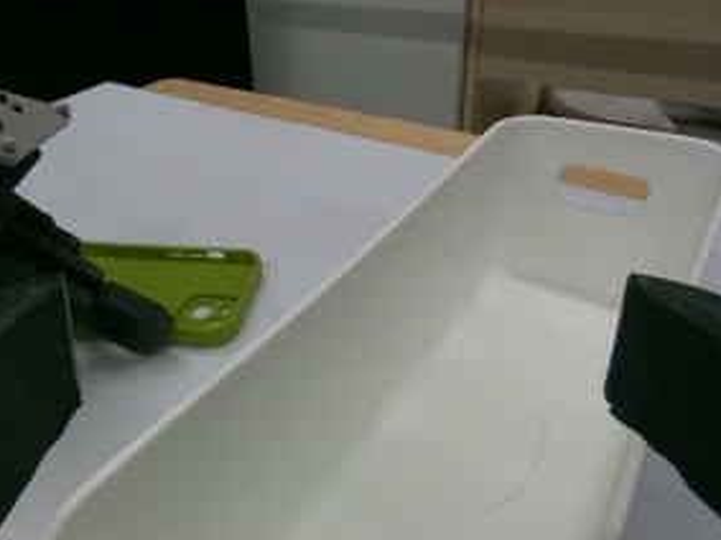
The direct distance between the surface at x=712, y=306 and the white bin near x=464, y=373 works out to 19.2 cm.
A string stretched from the surface at x=599, y=383 to the surface at x=393, y=434 would measure 9.9 cm.
Of the white bin near x=464, y=373 and the surface at x=712, y=306, the camera is farther from the white bin near x=464, y=373.
